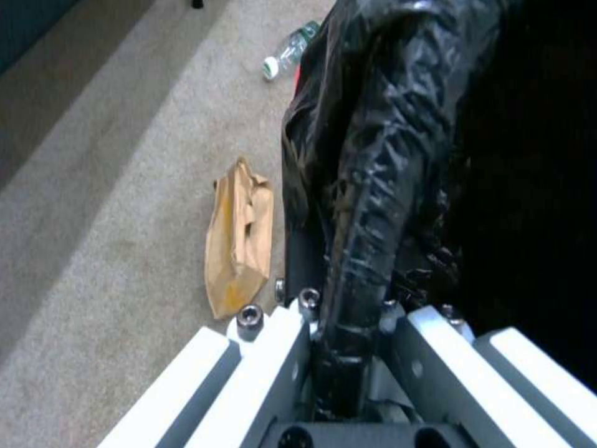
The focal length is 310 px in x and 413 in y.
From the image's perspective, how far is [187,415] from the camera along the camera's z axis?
0.077 metres

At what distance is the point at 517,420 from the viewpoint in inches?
2.73

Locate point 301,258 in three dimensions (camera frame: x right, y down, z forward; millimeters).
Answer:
(1, 12, 139)

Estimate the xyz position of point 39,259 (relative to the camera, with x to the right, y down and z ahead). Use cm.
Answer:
(-36.2, 3.8, 42.1)

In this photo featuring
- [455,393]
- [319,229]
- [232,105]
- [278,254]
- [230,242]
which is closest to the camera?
[455,393]

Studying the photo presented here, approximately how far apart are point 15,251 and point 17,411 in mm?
166

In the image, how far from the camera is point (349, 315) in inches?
3.58

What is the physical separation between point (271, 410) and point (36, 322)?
45.5 centimetres

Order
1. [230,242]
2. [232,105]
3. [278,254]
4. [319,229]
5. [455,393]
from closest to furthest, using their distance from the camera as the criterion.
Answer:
[455,393], [319,229], [230,242], [278,254], [232,105]

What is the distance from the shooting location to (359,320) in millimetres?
91

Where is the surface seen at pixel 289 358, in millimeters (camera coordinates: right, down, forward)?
(-3, 30, 92)

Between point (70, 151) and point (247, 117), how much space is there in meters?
0.301

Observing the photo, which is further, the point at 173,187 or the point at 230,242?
the point at 173,187

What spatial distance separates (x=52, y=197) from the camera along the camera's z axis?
0.461 meters

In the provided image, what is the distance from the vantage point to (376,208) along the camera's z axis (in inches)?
3.37

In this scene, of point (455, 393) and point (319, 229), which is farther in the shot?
point (319, 229)

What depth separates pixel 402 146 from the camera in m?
0.084

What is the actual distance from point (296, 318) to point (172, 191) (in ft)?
1.488

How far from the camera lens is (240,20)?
2.369 feet

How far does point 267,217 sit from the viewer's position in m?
0.482

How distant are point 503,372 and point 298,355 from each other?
0.060 m

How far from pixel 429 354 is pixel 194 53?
687 mm
